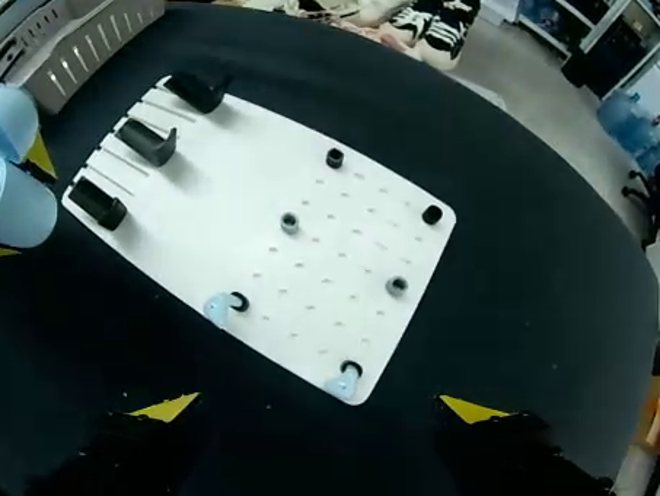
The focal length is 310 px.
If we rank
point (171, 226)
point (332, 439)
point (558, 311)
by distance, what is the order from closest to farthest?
point (332, 439) → point (171, 226) → point (558, 311)

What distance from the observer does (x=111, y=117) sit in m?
0.23

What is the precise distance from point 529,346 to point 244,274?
0.23 metres

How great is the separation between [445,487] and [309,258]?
0.20m

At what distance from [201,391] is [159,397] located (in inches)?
1.31

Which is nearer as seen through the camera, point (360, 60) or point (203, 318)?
point (203, 318)

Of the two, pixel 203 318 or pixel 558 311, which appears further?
pixel 558 311

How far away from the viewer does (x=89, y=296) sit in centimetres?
18.1

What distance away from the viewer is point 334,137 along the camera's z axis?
0.24 m

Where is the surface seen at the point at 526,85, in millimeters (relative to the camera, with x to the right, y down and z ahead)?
(1292, -1123, 1526)

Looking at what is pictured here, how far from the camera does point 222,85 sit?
20.5cm

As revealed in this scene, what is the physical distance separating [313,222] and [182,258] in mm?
93

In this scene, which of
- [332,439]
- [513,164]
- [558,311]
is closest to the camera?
[332,439]

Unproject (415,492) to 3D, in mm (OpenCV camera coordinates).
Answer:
(65, 173, 163)

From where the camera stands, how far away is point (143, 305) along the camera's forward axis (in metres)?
0.18

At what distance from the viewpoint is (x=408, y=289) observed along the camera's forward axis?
0.20 metres

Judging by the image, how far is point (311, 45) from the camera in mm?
281

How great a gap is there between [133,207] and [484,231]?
0.910 feet

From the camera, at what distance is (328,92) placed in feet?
0.84

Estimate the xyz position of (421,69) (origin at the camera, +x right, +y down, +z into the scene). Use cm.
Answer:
(10.0, -19.8, 28.7)

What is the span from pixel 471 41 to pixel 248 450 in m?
2.35

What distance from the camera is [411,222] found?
21.5cm

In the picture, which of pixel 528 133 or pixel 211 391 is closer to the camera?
pixel 211 391
